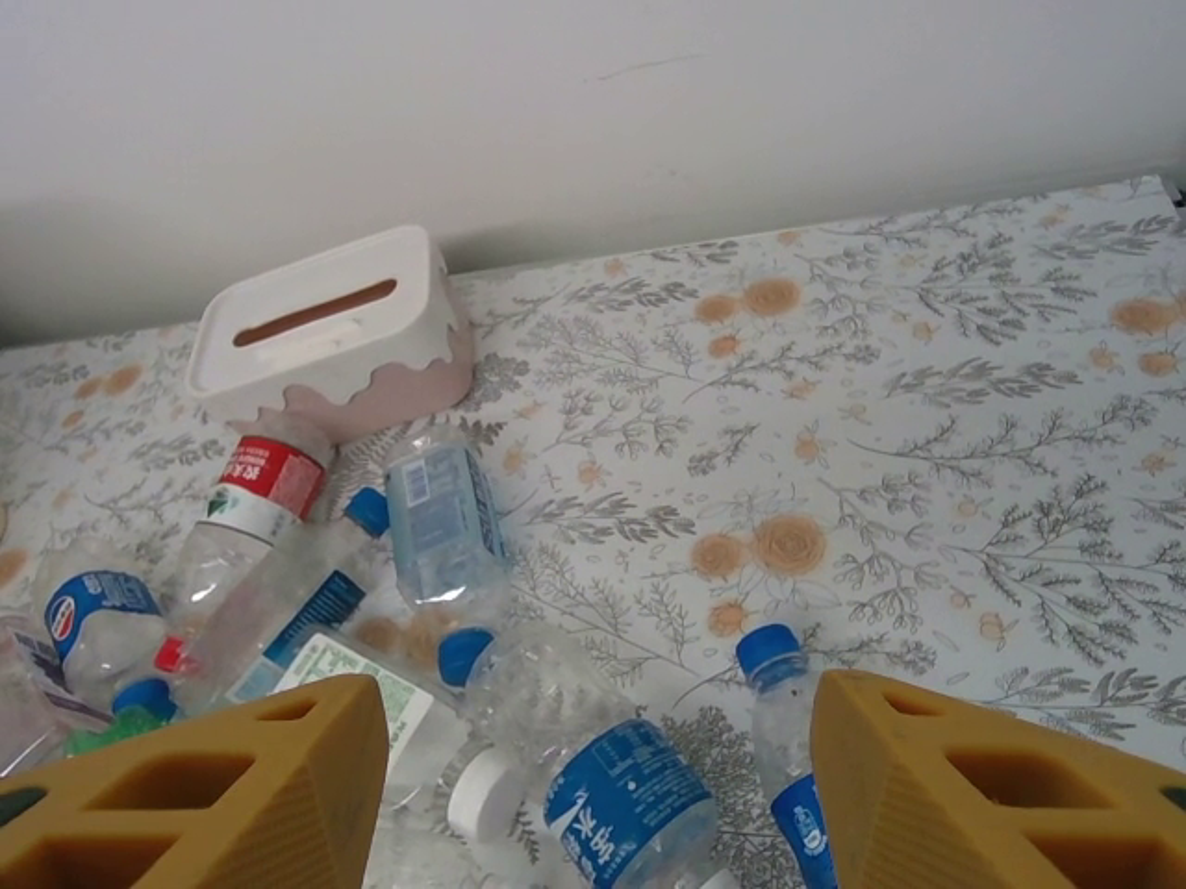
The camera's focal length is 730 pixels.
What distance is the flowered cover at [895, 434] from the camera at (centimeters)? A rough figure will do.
43

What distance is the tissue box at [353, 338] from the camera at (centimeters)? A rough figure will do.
50

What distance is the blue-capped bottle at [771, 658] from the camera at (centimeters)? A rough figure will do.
34

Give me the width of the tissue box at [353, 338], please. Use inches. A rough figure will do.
8

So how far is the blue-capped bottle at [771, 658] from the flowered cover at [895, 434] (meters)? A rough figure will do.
0.17

